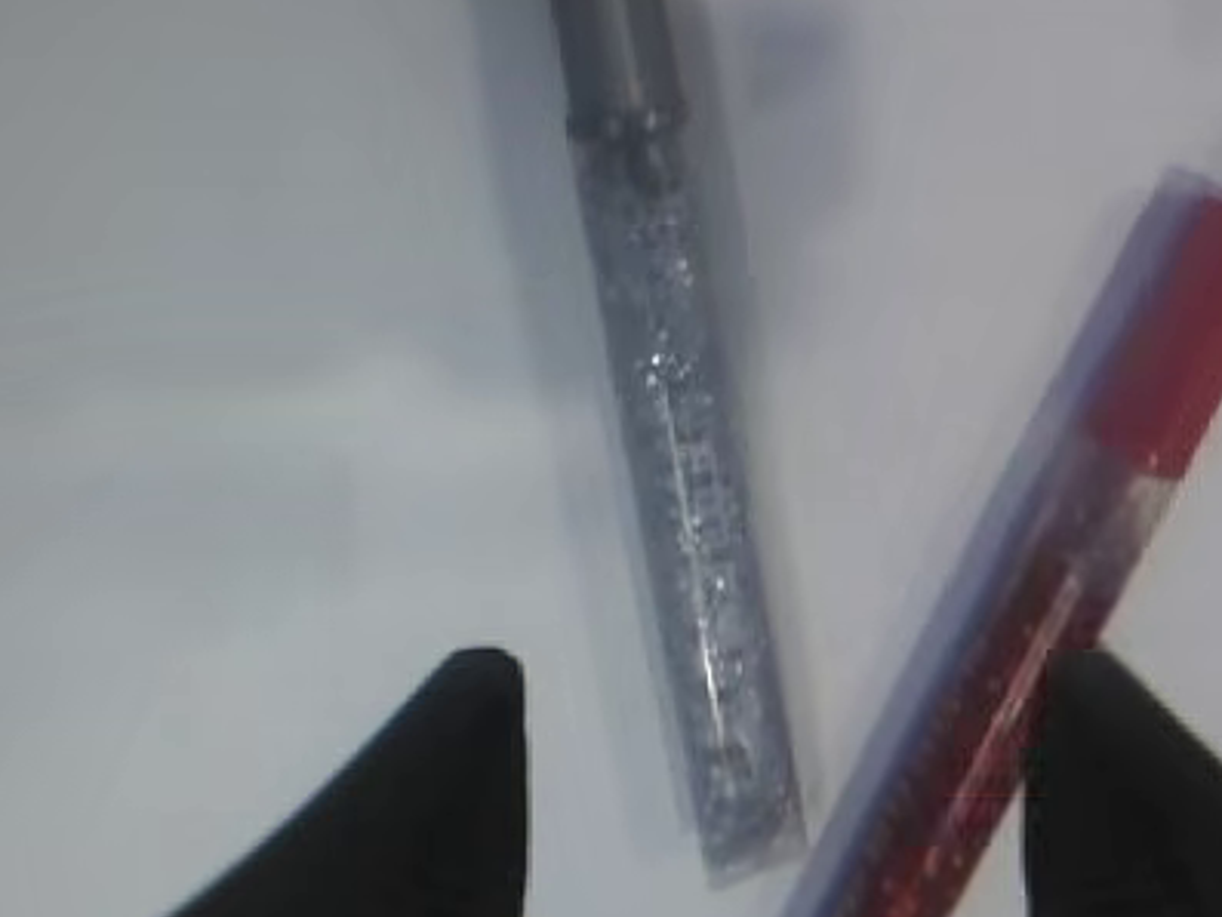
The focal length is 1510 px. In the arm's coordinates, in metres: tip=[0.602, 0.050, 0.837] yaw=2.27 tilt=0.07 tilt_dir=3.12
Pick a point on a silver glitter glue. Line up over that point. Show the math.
Silver glitter glue: at (663, 358)
Where the gripper would land: (751, 447)
Error right in the picture ≈ -0.010 m
Error up in the picture ≈ 0.013 m
Picture right, in the arm's axes = (cos(yaw), sin(yaw)) = (cos(2.27), sin(2.27)) = (-0.644, 0.765)
Picture up, in the arm's axes = (-sin(yaw), cos(yaw)) = (-0.765, -0.644)
Move = error right * picture right + error up * picture up = -0.010 * (-0.644, 0.765) + 0.013 * (-0.765, -0.644) = (-0.004, -0.016) m
New position = tip + move = (0.602, 0.050) + (-0.004, -0.016) = (0.598, 0.034) m
Distance to move = sqrt((-0.004)^2 + (-0.016)^2) = 0.016 m
Lined up already (within 0.02 m)? 0.016 < 0.02, so yes
